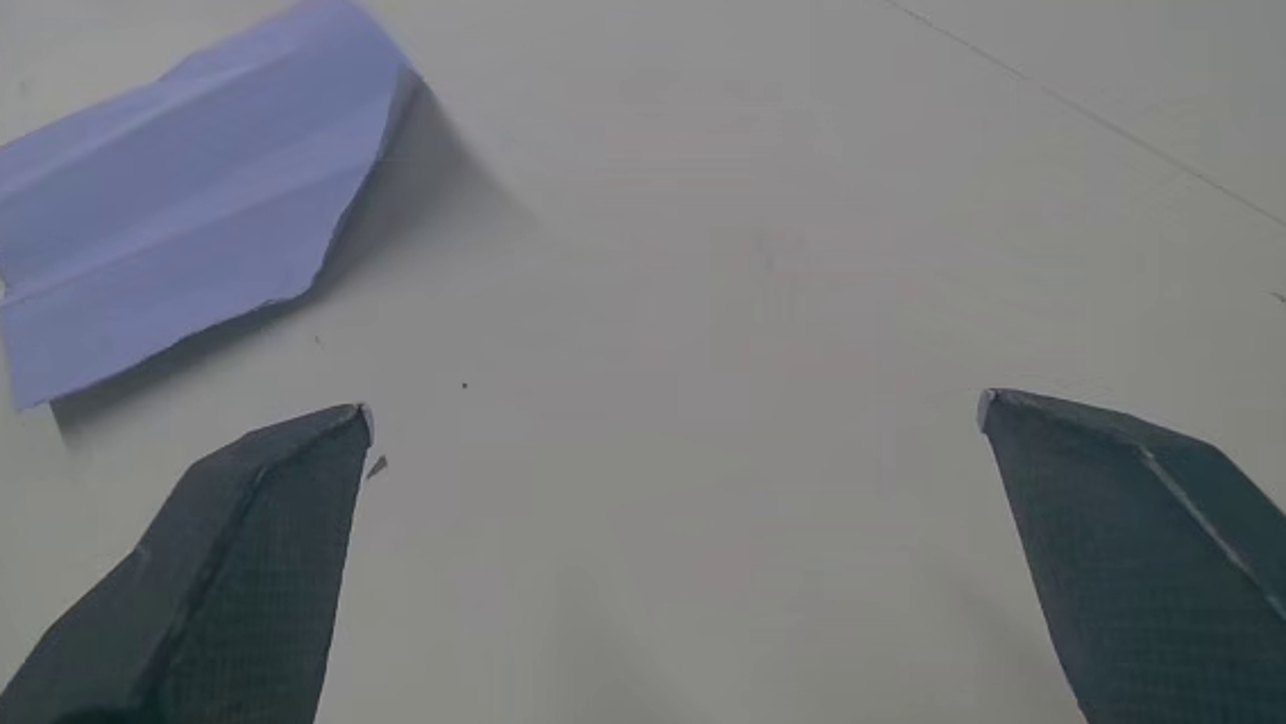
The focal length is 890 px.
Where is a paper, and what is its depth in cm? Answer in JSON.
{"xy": [175, 209], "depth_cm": 24.1}
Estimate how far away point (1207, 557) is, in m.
0.066
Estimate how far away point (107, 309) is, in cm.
22.3
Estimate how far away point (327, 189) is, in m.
0.239
